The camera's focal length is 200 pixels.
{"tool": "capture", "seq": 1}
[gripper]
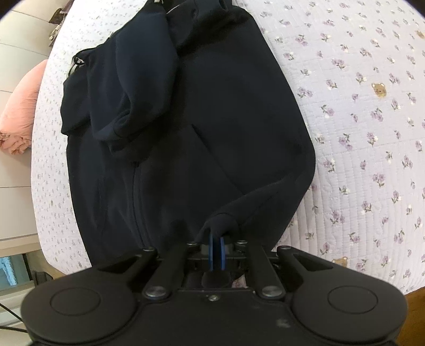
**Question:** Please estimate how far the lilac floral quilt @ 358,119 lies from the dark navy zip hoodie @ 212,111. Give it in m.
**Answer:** 0.182

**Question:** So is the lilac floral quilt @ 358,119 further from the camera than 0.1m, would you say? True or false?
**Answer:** true

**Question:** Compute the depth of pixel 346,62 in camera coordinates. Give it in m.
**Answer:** 0.184

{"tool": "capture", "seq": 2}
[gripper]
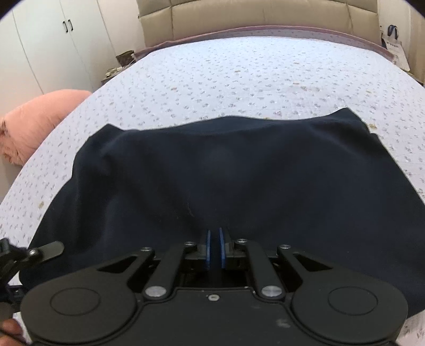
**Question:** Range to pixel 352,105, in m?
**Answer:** 0.352

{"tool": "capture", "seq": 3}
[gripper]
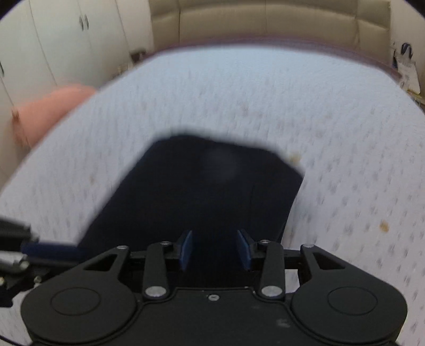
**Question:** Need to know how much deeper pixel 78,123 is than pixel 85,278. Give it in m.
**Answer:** 0.591

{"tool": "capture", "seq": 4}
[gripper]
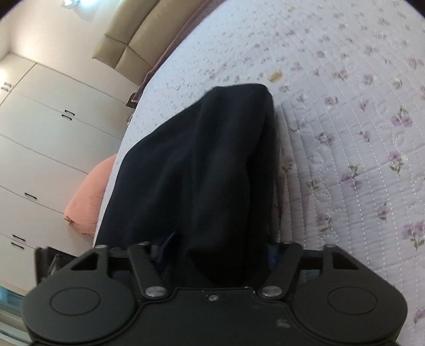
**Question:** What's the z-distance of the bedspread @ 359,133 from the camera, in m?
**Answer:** 0.119

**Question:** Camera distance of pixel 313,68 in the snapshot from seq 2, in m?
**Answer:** 0.522

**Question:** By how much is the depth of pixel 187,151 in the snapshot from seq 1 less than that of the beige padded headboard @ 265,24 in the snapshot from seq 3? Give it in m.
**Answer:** 0.771

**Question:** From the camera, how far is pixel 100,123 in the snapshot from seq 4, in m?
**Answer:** 1.692

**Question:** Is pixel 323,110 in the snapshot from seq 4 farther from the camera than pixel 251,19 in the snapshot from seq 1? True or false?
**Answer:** false

